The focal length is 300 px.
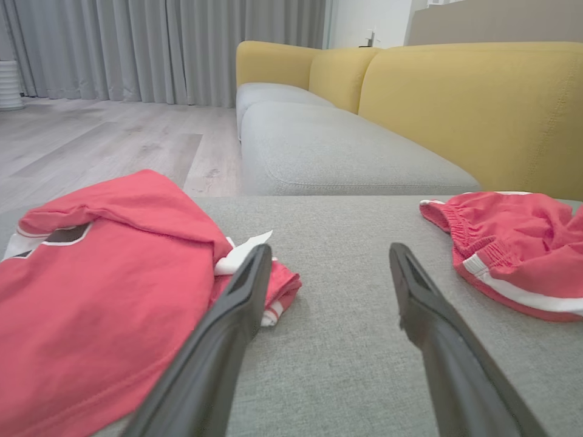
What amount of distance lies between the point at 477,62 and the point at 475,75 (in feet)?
0.14

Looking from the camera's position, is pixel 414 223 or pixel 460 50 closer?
pixel 414 223

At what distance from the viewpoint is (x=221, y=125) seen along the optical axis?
259.2 centimetres

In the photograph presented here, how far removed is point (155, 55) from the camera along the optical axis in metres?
3.17

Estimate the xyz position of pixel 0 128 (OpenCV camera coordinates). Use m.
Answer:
(-1.860, -0.578, 2.074)

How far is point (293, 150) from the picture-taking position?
0.72m

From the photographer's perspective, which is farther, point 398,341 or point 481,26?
point 481,26

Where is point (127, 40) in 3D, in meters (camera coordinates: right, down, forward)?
(-1.570, -1.722, 3.083)

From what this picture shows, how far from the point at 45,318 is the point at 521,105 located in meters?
0.88

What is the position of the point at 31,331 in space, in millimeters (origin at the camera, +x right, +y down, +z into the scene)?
(-135, 59, 163)

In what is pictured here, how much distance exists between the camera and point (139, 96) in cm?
331.8

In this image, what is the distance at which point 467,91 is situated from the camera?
80.2 centimetres

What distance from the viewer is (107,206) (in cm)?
23.1

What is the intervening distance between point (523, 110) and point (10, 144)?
94.39 inches

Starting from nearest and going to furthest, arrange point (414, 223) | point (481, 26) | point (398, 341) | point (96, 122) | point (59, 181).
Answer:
1. point (398, 341)
2. point (414, 223)
3. point (481, 26)
4. point (59, 181)
5. point (96, 122)

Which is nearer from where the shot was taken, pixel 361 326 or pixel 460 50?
pixel 361 326

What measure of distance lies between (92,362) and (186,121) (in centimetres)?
270.9

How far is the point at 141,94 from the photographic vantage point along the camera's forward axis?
10.844ft

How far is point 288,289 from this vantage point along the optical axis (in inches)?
8.60

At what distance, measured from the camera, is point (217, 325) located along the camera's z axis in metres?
0.07

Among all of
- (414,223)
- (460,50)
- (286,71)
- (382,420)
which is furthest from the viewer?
(286,71)

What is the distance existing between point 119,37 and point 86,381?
3.74 m

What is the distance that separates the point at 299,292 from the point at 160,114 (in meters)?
2.96
